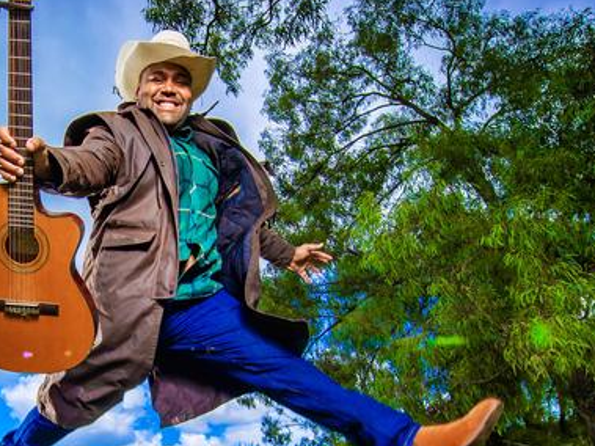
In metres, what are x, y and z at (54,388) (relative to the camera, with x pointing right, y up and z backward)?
(-0.77, -0.52, -2.36)

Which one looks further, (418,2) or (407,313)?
(418,2)

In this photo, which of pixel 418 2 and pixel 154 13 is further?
pixel 418 2

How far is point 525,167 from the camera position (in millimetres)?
8052

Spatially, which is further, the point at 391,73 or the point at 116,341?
the point at 391,73

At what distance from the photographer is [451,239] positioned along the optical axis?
7511mm

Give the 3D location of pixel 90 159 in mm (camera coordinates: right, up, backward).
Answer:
(-621, 191, -2267)

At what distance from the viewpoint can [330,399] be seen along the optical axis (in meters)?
2.24

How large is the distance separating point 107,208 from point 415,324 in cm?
623

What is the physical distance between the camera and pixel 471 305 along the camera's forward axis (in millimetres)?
7464

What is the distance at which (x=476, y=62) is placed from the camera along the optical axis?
10707 millimetres

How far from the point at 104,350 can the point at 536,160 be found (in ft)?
21.4

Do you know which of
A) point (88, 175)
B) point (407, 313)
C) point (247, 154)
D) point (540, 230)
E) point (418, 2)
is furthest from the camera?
point (418, 2)

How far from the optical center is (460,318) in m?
7.46

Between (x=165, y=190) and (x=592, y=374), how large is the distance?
6595 mm

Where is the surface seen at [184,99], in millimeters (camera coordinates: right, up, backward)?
(-408, 444, -2763)

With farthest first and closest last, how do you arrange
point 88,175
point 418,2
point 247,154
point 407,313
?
1. point 418,2
2. point 407,313
3. point 247,154
4. point 88,175

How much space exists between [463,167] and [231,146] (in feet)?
21.2

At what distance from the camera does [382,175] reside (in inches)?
431

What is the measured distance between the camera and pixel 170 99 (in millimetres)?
2734

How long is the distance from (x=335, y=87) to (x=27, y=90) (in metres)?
9.34

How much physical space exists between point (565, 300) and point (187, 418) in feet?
16.7

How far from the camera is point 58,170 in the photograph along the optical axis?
2130mm
